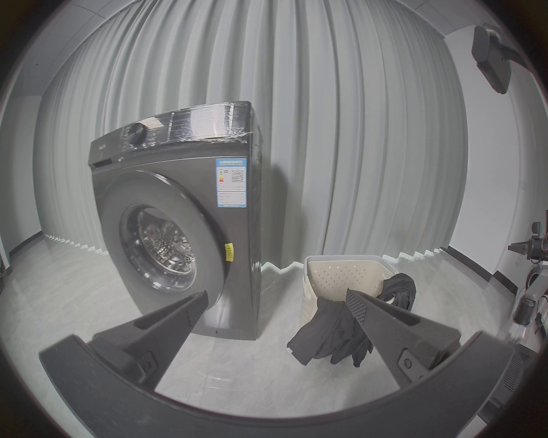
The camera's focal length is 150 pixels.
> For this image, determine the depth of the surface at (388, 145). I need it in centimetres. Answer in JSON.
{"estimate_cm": 82.7}
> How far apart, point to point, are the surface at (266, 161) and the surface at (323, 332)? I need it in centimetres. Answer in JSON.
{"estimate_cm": 84.7}
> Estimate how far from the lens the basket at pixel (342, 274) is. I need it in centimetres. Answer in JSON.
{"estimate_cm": 62.2}
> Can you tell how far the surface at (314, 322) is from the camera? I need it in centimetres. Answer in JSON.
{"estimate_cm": 37.1}
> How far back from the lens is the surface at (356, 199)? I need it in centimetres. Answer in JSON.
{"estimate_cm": 96.3}
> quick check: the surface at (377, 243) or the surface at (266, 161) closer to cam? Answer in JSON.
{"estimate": "surface at (266, 161)"}
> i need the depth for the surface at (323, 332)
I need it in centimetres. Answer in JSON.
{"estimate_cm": 36.1}
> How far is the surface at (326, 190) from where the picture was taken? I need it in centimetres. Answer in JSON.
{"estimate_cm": 85.8}
